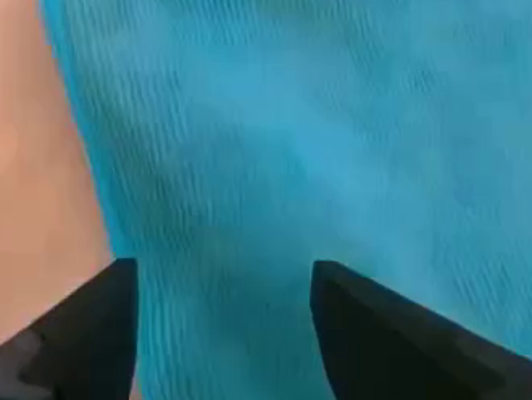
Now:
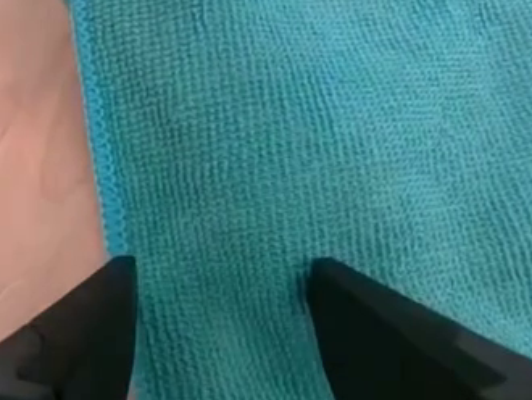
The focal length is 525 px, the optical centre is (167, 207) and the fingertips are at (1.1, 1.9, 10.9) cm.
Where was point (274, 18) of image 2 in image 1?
[243, 89]
